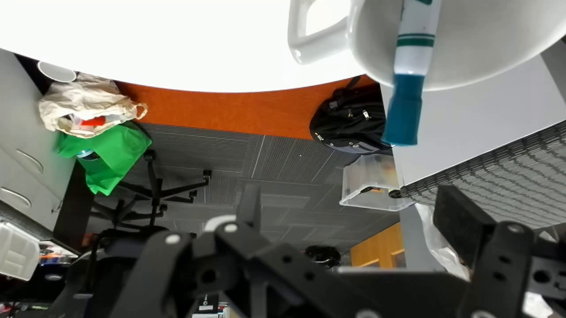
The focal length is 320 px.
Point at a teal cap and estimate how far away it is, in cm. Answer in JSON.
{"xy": [404, 112], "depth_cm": 15.5}
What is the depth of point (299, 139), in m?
1.898
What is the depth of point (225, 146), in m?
1.947
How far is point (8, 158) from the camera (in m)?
1.203
